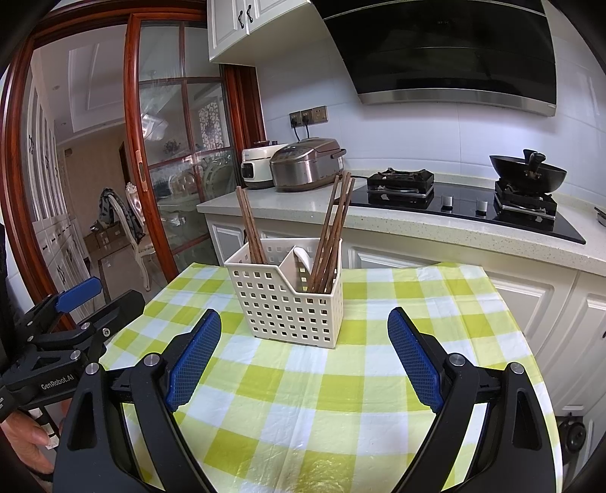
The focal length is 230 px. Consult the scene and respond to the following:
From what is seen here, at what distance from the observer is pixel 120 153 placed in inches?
144.23

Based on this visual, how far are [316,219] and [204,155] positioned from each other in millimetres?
998

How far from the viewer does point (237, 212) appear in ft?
2.984

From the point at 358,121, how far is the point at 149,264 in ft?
7.434

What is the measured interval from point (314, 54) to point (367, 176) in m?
0.766

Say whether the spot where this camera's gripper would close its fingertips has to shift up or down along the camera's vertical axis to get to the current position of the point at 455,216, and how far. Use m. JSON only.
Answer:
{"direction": "up", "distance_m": 0.121}

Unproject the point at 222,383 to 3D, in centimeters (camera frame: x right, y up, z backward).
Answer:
(-11.9, -19.3, -28.6)

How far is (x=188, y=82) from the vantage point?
1.004m

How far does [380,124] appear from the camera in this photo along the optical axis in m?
0.958

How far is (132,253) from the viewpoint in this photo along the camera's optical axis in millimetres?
3191

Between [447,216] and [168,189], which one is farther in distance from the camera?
[168,189]

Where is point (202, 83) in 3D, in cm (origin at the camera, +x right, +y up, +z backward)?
(-63.7, 104.4, -107.9)

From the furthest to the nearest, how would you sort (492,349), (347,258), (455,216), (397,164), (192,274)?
(397,164), (347,258), (192,274), (455,216), (492,349)

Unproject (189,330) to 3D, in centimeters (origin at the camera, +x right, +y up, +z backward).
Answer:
(-22.5, -15.6, -39.9)

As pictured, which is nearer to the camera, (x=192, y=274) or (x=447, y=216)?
(x=447, y=216)

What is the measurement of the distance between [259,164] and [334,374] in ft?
3.452

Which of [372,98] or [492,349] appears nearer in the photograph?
[492,349]

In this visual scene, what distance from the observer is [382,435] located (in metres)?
0.191

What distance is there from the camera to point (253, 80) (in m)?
1.217

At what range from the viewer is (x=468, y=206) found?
0.534m

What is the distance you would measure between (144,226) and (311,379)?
9.410ft

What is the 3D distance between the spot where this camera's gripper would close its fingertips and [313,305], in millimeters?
170

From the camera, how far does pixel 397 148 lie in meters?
0.966

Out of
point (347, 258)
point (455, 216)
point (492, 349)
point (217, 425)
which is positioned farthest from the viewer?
point (347, 258)

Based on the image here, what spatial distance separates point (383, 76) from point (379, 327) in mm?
929

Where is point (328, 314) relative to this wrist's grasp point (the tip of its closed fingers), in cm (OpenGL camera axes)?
(3.0, -4.7, -16.7)

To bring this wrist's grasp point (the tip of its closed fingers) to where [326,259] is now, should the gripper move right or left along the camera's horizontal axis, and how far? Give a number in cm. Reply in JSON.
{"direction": "right", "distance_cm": 2.9}
